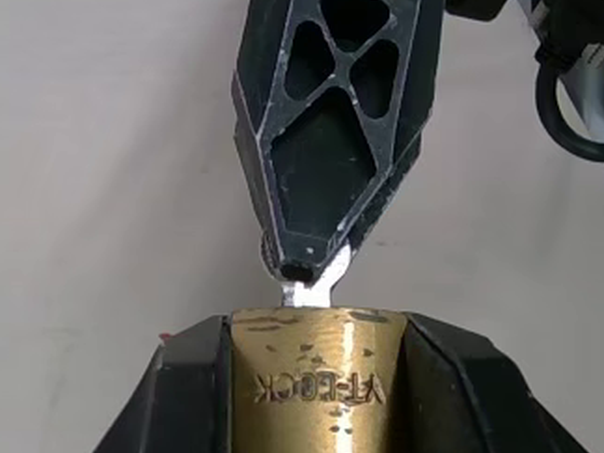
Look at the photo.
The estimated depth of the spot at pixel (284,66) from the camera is 10.0 cm.
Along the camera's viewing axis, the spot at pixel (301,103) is 9.9 cm out.
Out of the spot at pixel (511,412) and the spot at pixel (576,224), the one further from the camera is the spot at pixel (576,224).
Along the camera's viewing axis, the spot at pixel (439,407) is 8.4 cm out.
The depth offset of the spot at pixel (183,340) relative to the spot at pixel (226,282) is -14.5 cm.
